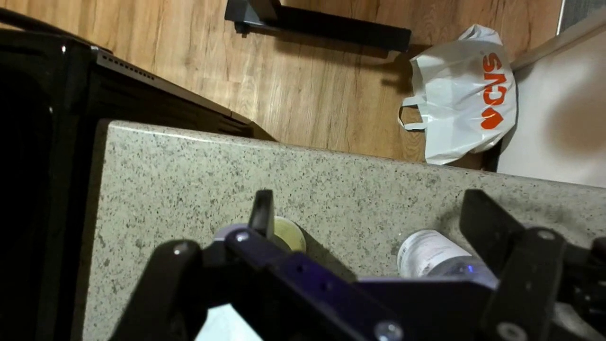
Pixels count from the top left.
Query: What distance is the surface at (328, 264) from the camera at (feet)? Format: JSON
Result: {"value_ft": 1.5}
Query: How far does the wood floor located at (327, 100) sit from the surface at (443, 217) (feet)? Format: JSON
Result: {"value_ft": 3.0}
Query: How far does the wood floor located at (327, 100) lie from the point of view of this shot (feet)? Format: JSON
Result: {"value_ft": 4.3}
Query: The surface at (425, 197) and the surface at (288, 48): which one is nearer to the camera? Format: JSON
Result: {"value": "surface at (425, 197)"}
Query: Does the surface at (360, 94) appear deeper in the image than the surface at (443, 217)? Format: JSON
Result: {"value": true}
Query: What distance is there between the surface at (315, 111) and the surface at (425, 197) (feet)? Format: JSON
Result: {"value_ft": 3.0}
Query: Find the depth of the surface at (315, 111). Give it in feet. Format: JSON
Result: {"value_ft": 4.3}
